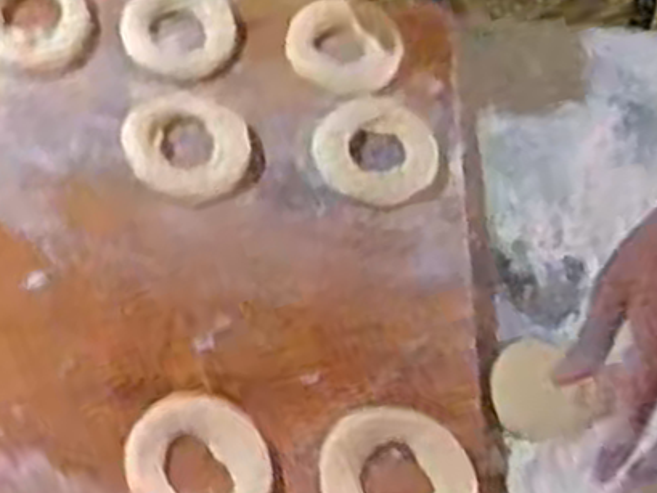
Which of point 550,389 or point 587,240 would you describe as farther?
point 587,240

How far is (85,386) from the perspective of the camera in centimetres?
66.3

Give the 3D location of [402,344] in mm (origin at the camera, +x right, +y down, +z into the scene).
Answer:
(43, 57, 713)

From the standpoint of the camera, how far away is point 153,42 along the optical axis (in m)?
0.783

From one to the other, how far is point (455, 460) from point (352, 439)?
0.196 ft

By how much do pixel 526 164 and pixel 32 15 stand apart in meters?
0.333

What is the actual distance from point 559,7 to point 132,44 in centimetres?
33.8

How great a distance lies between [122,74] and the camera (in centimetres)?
77.2

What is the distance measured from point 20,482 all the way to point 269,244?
21.3cm

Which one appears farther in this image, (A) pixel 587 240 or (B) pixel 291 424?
(A) pixel 587 240

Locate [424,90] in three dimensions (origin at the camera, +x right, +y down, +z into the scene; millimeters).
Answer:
(62, -101, 814)

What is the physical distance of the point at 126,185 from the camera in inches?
28.61

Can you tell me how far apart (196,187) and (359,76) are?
13.8 centimetres

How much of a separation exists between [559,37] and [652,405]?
30.9 centimetres

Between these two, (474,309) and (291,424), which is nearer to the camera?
(291,424)

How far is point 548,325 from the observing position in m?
0.751

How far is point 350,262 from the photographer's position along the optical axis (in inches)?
28.87

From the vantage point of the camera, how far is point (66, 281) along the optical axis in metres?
0.694

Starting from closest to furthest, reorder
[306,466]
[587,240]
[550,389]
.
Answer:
[306,466]
[550,389]
[587,240]

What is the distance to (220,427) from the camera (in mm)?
658

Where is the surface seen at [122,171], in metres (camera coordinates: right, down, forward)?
(-0.123, -0.045, 0.730)

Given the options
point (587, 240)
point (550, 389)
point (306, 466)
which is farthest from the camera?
point (587, 240)

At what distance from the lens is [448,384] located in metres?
0.708
